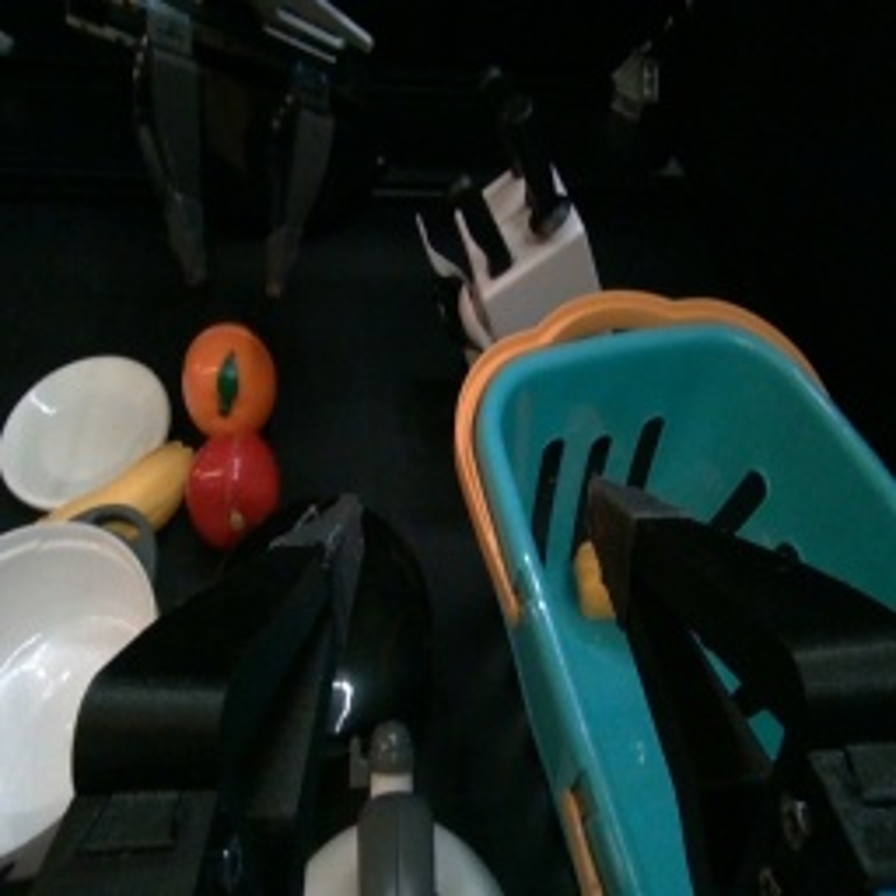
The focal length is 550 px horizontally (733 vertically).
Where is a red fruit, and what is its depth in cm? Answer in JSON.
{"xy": [236, 481], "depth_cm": 32.0}
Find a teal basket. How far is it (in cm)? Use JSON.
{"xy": [715, 421], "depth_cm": 30.6}
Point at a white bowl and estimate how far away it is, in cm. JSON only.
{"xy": [85, 421], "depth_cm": 36.8}
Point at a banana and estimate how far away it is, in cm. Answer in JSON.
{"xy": [155, 488], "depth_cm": 33.0}
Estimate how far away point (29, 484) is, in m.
0.338
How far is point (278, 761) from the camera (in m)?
0.105
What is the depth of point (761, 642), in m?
0.079
